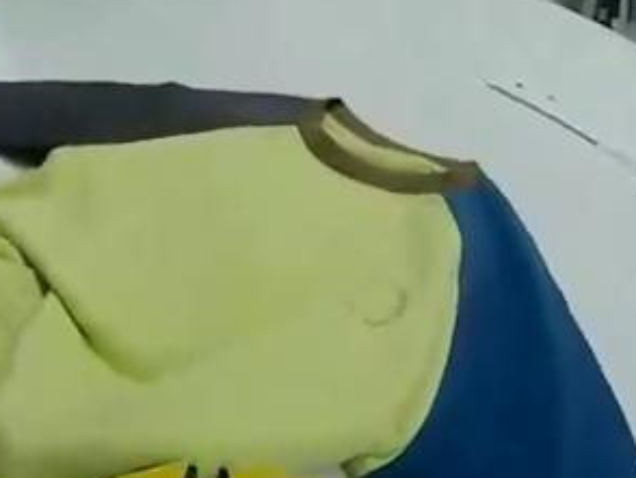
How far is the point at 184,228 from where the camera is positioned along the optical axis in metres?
0.25

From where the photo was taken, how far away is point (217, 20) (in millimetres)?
525

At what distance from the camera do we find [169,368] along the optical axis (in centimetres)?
18.2

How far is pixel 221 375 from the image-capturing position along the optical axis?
6.35 inches

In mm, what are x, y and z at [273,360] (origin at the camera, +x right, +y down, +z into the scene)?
(-16, 46, 171)

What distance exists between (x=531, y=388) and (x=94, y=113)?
37.4 cm

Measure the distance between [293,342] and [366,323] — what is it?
35 millimetres

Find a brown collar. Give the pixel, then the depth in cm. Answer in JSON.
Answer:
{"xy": [388, 156], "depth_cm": 30.6}

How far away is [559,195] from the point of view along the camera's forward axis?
0.30 m

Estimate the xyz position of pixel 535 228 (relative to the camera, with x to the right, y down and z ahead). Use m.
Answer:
(0.144, -0.009, 0.277)

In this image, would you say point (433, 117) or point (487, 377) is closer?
point (487, 377)

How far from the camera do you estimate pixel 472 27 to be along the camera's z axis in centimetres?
56.5

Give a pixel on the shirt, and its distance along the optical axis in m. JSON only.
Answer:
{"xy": [176, 321], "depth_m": 0.202}

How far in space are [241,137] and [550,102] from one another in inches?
12.64

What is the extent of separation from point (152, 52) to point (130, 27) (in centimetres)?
12.7

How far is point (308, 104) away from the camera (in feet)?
1.15

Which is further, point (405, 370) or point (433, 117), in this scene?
point (433, 117)

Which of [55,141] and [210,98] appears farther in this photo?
[210,98]

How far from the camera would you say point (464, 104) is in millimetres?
387
